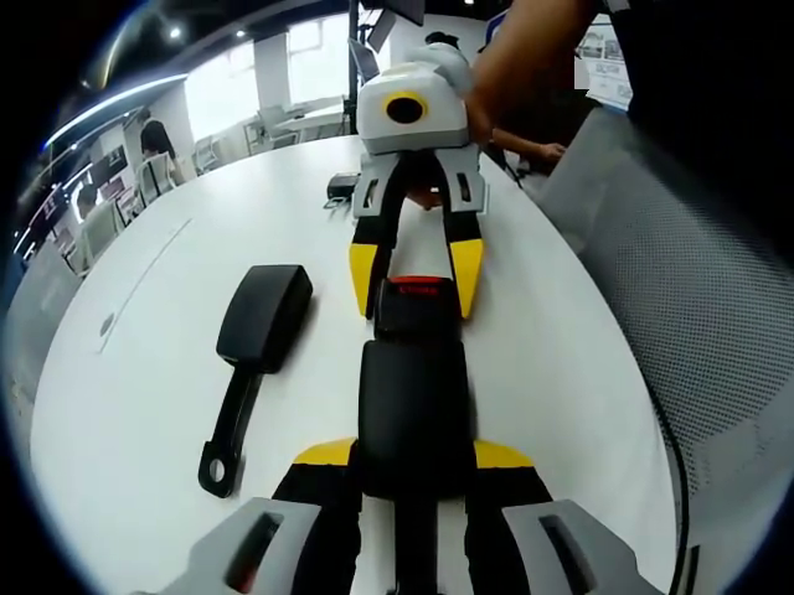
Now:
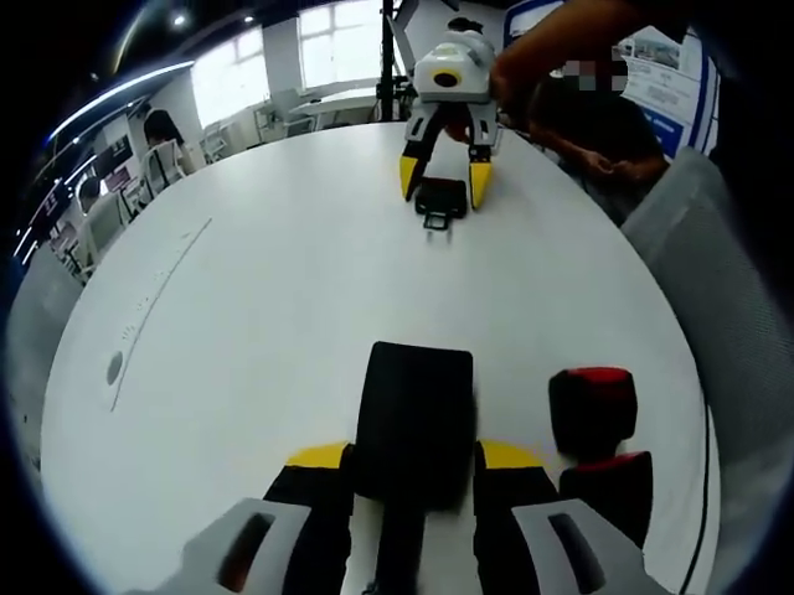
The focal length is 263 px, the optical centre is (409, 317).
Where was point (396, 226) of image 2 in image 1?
[311, 210]
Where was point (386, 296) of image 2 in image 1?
[285, 252]
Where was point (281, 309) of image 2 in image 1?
[220, 267]
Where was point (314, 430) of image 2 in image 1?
[217, 331]
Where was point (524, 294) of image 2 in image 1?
hidden
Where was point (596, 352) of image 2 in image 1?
hidden
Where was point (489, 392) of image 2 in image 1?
[331, 304]
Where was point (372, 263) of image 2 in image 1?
[285, 234]
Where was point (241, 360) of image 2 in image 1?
[190, 298]
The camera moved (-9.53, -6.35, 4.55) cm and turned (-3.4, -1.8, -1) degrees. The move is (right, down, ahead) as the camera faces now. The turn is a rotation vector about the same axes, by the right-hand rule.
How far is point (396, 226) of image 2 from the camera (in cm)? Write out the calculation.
In image 1: (311, 210)
Lens distortion: too large to triangulate
Estimated depth ≈ 23.4 cm
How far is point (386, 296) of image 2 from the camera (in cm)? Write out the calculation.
In image 1: (285, 252)
Lens distortion: too large to triangulate
Estimated depth ≈ 18.2 cm
